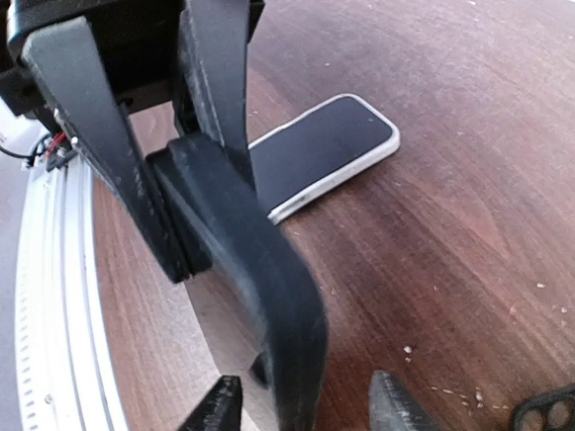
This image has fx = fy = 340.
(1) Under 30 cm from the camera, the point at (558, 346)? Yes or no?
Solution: yes
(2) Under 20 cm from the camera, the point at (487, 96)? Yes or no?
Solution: no
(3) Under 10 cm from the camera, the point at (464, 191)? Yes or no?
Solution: no
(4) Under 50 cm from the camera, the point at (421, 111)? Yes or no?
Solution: yes
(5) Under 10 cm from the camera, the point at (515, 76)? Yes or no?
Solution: no
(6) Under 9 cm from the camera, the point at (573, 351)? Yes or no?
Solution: no
